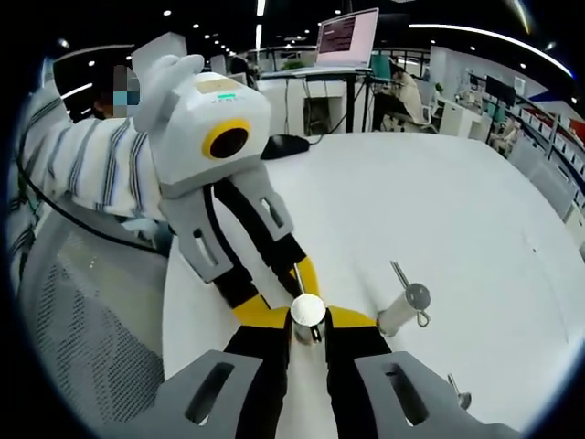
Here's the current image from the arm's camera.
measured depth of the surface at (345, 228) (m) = 0.23
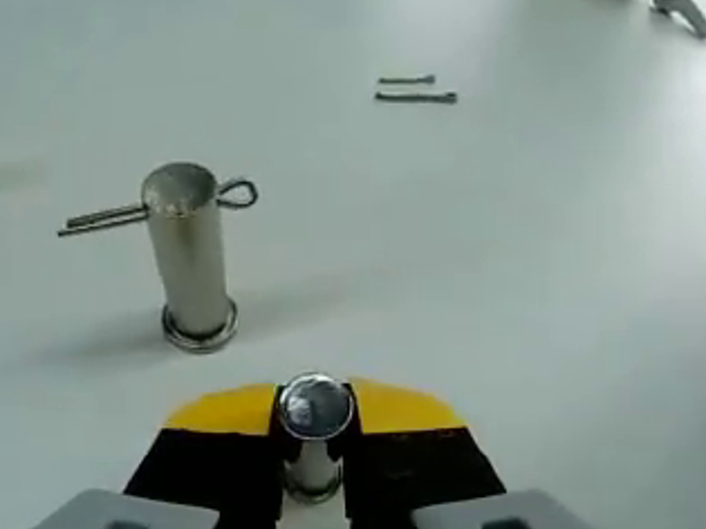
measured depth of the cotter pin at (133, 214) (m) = 0.11
